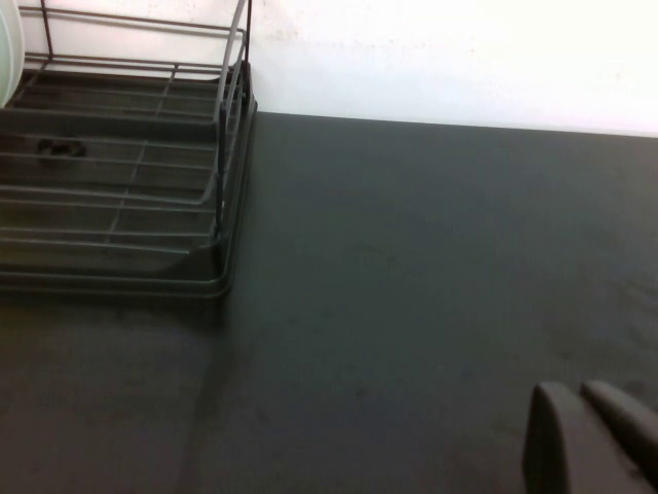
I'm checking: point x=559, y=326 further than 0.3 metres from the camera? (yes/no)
Yes

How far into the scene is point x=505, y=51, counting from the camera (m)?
Approximately 0.627 metres

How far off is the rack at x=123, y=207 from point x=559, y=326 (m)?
Approximately 0.337 metres

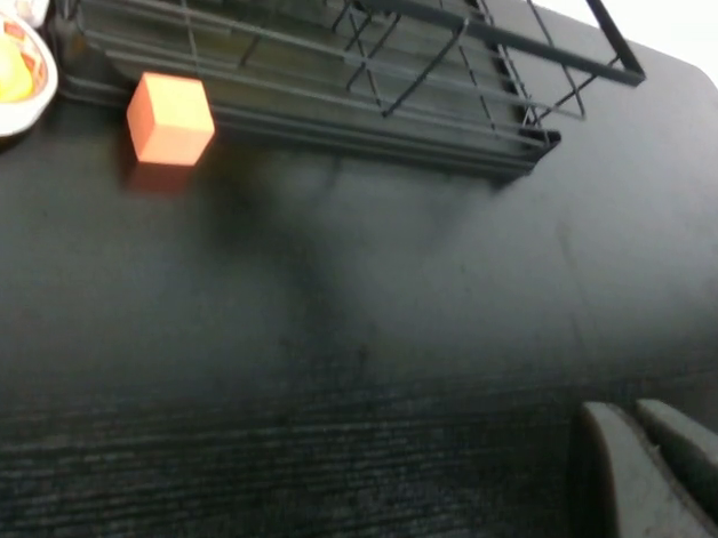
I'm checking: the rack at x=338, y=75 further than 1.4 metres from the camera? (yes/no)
No

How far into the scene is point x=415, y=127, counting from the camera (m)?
Approximately 0.582 metres

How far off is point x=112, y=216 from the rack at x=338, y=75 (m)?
Approximately 0.244 metres

